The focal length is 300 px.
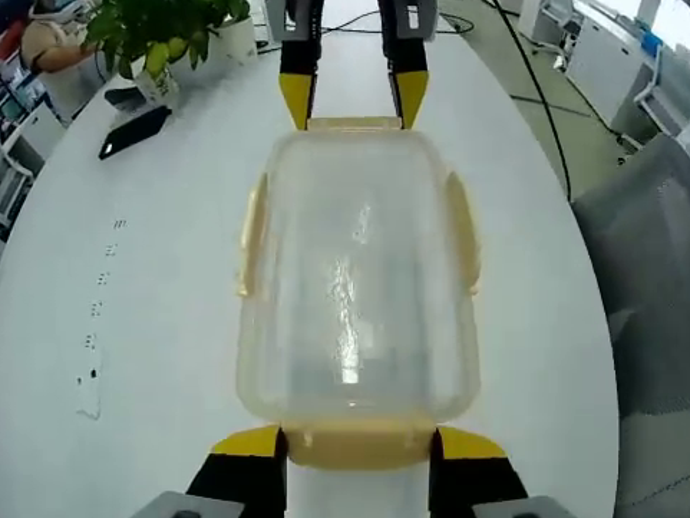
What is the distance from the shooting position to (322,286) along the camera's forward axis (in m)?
0.198

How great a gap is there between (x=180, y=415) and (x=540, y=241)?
1.335ft

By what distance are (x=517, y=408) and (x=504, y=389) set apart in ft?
0.072

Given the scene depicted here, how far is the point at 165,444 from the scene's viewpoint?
0.214m

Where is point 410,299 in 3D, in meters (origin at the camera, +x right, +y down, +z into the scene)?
(0.042, 0.025, 0.190)

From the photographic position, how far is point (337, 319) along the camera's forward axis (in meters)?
0.188

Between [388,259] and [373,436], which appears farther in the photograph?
[388,259]

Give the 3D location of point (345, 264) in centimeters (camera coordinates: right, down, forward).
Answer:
(0.0, 0.4, 20.3)

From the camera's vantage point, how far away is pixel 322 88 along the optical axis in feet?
1.427

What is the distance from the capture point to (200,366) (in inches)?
9.81

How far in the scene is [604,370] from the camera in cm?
20.7

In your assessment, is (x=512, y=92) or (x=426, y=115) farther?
(x=512, y=92)

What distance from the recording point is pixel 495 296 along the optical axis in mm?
257

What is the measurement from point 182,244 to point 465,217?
0.300m

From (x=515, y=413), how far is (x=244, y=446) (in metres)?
0.229

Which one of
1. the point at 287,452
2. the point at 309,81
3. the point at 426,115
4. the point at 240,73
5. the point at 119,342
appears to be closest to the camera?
the point at 287,452

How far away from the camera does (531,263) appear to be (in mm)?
269

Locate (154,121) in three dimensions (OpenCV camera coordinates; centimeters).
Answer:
(-36.6, -27.3, 45.5)

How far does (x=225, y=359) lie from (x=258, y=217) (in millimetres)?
168

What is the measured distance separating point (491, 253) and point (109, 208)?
530mm

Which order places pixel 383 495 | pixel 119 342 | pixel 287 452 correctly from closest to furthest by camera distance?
pixel 287 452, pixel 383 495, pixel 119 342

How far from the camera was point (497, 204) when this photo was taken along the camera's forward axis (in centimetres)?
30.4

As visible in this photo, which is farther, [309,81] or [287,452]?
[309,81]
